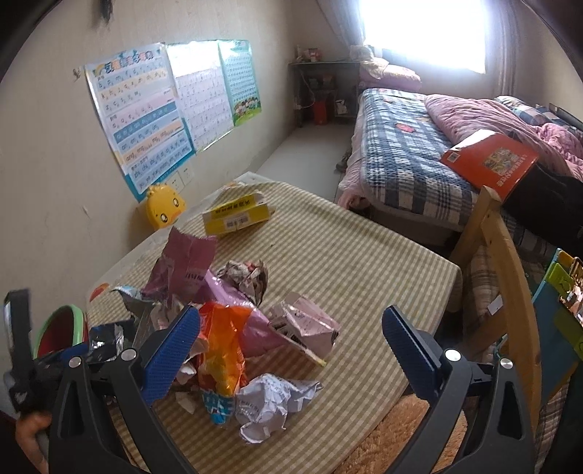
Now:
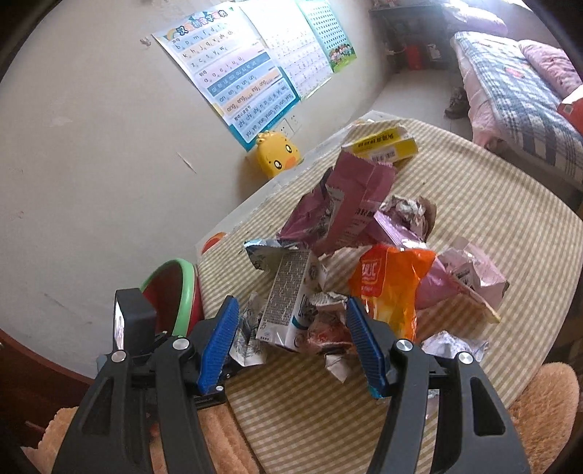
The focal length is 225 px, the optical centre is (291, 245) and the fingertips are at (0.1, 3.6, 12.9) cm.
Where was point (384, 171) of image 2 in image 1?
[204, 244]
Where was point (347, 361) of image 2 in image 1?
[192, 397]
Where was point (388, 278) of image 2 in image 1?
[213, 329]
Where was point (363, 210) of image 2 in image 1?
[192, 275]
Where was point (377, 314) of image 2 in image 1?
[205, 357]
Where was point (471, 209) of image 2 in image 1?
[313, 267]
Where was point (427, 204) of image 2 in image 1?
[262, 267]
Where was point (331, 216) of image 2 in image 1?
[168, 279]
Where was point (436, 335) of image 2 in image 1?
[256, 378]
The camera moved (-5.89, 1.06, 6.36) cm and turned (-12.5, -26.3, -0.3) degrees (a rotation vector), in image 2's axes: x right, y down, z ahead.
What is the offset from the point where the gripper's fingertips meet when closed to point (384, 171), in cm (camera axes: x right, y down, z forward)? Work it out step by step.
Same point in image 1: (204, 244)
Lens distortion: too large to triangulate
Depth by eye ≈ 17.0 cm
Right of the camera ≈ 7.8 cm
Down from the camera ≈ -6.3 cm
From the fingertips = (right, down, depth) - fingertips = (7.8, -6.3, 17.0) - (0.1, 3.6, 12.9) = (7.7, -9.9, 4.1) cm
Is that point where the fingertips would close? no
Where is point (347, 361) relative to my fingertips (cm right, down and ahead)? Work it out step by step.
Same point in image 1: (192, 397)
Lens distortion: too large to triangulate
Depth by eye ≈ 18.0 cm
Right of the camera ≈ 5.0 cm
Down from the camera ≈ 10.5 cm
From the fingertips = (right, down, depth) - fingertips = (5.0, 10.5, 18.0) - (0.1, 3.6, 12.9) = (4.9, 6.9, 5.1) cm
Is that point where the fingertips would close? no
